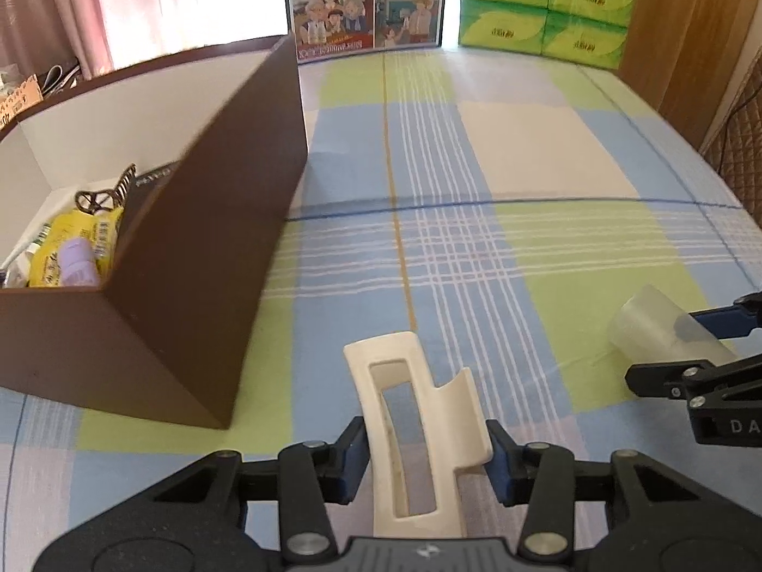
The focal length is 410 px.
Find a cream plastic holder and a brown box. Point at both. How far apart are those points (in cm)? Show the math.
Cream plastic holder: at (382, 363), depth ≈ 14.6 cm
Brown box: at (156, 343), depth ≈ 12.1 cm
Gap across the image ≈ 8.0 cm
Depth gap = 14.6 − 12.1 = 2.5 cm
Straight-line distance = √(gap across the image² + depth gap²) = √(8.0² + 2.5²) = 8.4 cm
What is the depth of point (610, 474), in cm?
8.6
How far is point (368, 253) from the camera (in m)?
0.261
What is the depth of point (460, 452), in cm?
12.4
